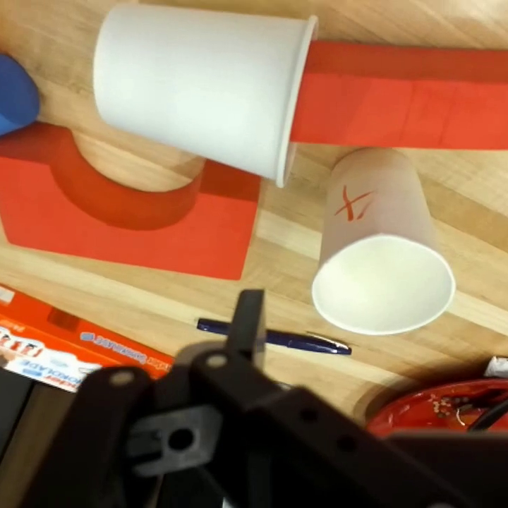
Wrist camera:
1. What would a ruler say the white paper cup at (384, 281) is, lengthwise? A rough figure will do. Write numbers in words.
One hundred five millimetres.
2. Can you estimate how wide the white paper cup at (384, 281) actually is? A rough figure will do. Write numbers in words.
Fifty-nine millimetres.
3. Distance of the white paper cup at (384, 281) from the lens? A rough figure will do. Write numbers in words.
Two hundred seventy-five millimetres.
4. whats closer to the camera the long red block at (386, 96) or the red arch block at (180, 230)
The long red block.
